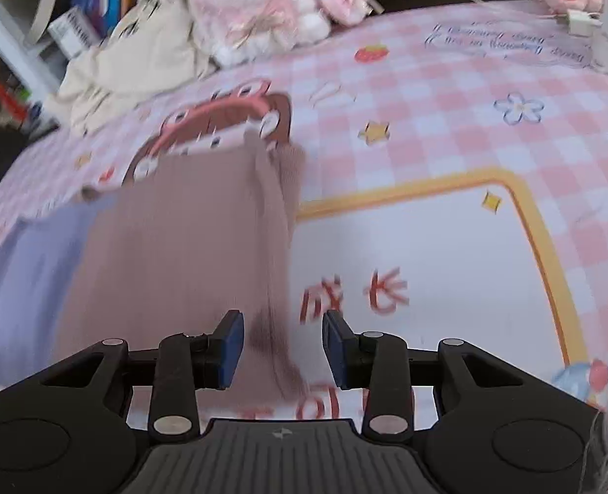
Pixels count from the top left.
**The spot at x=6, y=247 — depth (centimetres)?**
33.7 centimetres

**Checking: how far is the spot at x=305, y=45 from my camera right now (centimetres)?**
39.9 centimetres

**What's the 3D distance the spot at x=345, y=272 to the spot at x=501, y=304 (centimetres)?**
9.3 centimetres

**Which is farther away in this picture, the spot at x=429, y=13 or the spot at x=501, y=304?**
the spot at x=429, y=13

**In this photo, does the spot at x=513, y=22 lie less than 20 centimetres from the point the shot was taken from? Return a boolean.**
false

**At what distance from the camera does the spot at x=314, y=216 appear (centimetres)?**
24.9 centimetres

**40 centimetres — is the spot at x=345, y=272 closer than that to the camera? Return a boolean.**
true

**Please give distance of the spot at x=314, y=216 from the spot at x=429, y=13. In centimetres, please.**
33.8 centimetres

